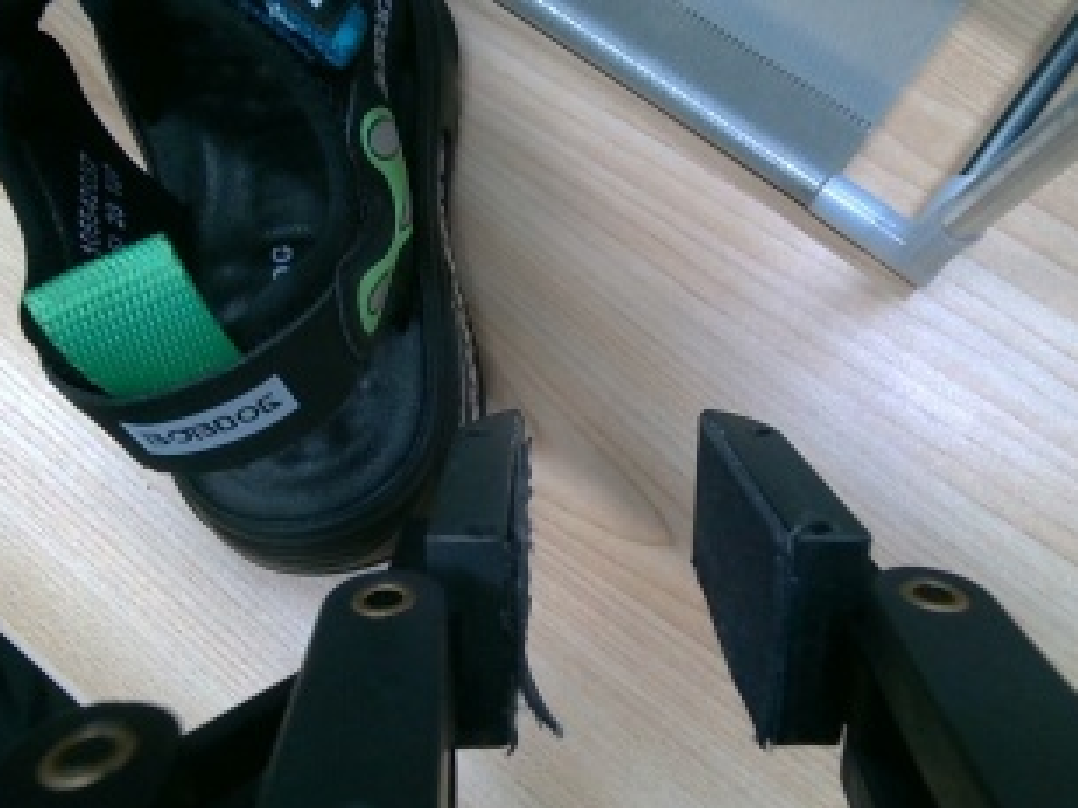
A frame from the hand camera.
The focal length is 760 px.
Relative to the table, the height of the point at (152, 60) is 1 inch.
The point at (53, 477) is 0 inches above the table.
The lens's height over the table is 7 inches.
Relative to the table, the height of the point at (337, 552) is 1 inch.
